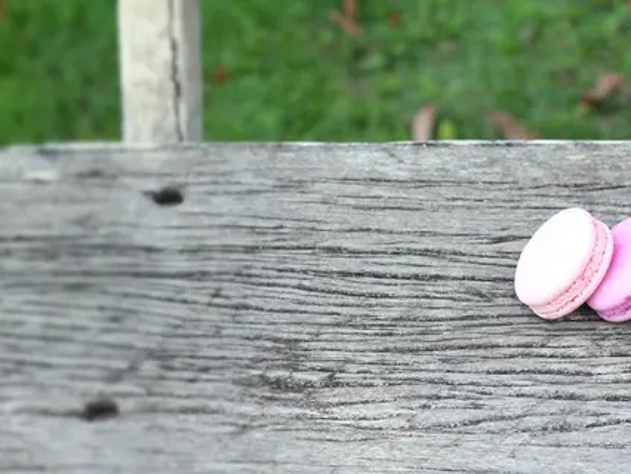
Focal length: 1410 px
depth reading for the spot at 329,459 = 0.529 meters
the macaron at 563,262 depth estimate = 0.540 meters
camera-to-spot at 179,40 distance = 0.625 meters
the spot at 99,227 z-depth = 0.606 meters
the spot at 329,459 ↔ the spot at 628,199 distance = 0.161 meters
